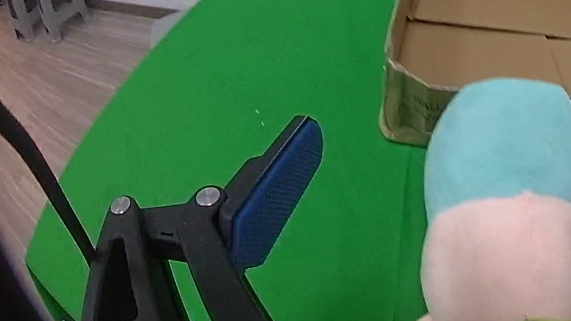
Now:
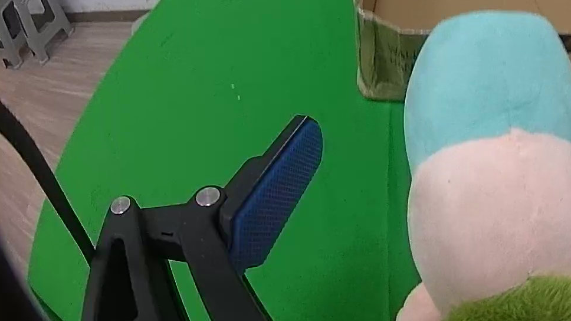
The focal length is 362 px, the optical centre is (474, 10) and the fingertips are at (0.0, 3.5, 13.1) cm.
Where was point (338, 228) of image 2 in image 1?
[351, 259]
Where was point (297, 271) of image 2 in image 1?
[307, 294]
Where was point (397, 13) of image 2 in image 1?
[423, 63]
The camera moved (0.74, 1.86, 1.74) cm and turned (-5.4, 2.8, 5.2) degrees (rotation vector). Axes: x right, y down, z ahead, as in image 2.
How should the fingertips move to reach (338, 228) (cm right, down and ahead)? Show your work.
Match in image 1: (351, 259)
Lens distortion: too large to triangulate
Estimated depth ≈ 18.2 cm
Right of the camera ≈ -8.4 cm
Down from the camera ≈ 13.4 cm
Offset = (right, down, depth) - fingertips = (-8.4, 13.4, 18.2) - (0.0, 3.5, 13.1) = (-8.4, 9.9, 5.1) cm
Would the fingertips close on that exact spot? no
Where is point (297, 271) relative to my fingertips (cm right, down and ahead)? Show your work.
Match in image 1: (307, 294)
Lens distortion: too large to triangulate
Estimated depth ≈ 15.3 cm
Right of the camera ≈ -10.5 cm
Down from the camera ≈ 15.5 cm
Offset = (right, down, depth) - fingertips = (-10.5, 15.5, 15.3) - (0.0, 3.5, 13.1) = (-10.5, 12.0, 2.2) cm
Would the fingertips close on that exact spot? no
